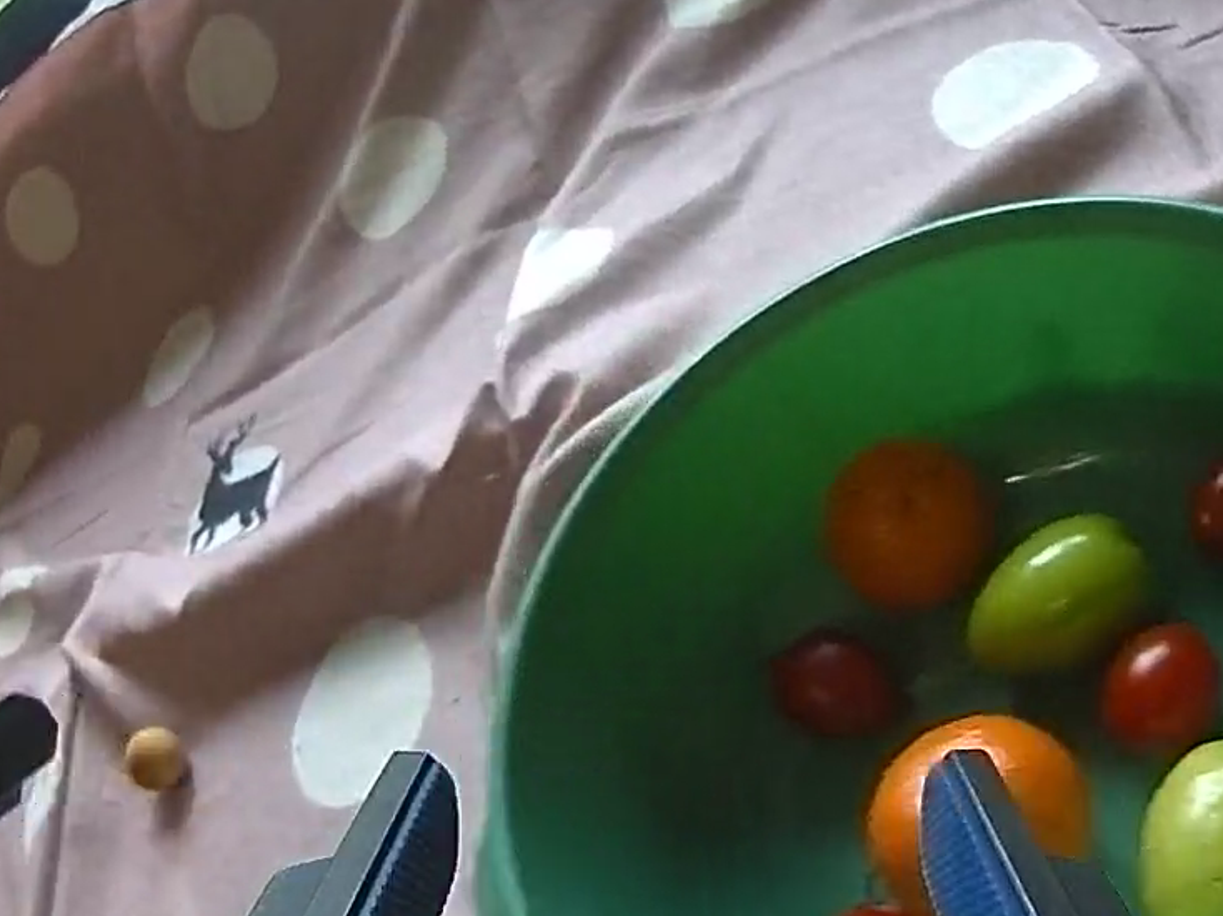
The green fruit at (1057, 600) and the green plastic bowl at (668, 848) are 104 mm apart.
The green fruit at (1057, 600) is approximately 44 mm in width.
